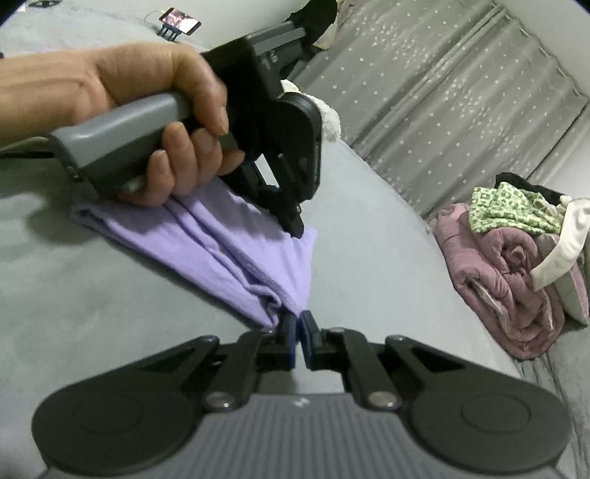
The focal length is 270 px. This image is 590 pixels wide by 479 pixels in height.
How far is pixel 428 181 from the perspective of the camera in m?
2.116

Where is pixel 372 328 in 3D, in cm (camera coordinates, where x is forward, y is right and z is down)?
(24.8, 6.9, 7.1)

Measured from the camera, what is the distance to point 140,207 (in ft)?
0.476

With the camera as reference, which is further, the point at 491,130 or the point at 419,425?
the point at 491,130

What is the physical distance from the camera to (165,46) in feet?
0.357

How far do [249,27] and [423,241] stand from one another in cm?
218.9

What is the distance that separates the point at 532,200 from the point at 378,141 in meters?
1.521

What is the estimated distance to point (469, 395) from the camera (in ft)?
0.165

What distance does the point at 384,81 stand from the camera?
194.7cm

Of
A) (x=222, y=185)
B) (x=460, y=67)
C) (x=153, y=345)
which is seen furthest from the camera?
(x=460, y=67)

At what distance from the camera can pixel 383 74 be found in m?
1.925

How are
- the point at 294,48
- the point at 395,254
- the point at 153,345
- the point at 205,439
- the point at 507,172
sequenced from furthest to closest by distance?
the point at 507,172 → the point at 395,254 → the point at 294,48 → the point at 153,345 → the point at 205,439

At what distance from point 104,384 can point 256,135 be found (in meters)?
0.177

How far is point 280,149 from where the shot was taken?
190 mm

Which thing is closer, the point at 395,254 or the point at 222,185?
the point at 222,185

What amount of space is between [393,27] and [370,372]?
109.39 inches

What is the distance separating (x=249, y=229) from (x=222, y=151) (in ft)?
0.209

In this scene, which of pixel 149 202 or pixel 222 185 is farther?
pixel 222 185

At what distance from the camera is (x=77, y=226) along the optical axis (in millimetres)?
111

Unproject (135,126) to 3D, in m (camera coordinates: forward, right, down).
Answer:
(0.107, -0.082, -0.063)

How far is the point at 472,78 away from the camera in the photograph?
164.5cm

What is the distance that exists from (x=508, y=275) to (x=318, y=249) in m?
0.753

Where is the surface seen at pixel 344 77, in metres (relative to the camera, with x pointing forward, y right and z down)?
(2.044, 0.388, -1.562)
